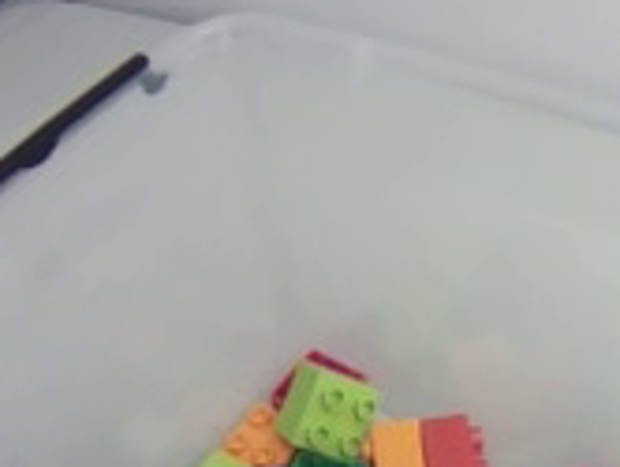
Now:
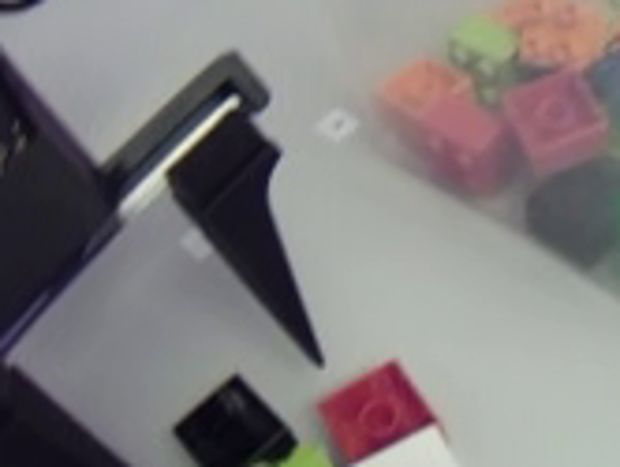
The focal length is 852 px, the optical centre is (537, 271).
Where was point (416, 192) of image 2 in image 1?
out of view
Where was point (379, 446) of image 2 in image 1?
out of view
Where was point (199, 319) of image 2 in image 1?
out of view
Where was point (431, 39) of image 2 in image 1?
out of view
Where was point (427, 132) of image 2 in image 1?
out of view
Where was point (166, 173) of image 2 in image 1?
out of view
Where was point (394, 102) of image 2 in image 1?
out of view
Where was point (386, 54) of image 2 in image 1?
out of view
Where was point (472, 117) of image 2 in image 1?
out of view
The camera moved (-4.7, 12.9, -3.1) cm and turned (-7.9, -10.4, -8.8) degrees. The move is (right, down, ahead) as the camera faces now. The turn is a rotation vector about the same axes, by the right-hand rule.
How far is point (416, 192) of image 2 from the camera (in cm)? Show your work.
Match in image 1: out of view, so can't triangulate
Estimated depth ≈ 36.1 cm
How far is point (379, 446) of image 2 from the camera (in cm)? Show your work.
Match in image 1: out of view, so can't triangulate
Estimated depth ≈ 27.1 cm
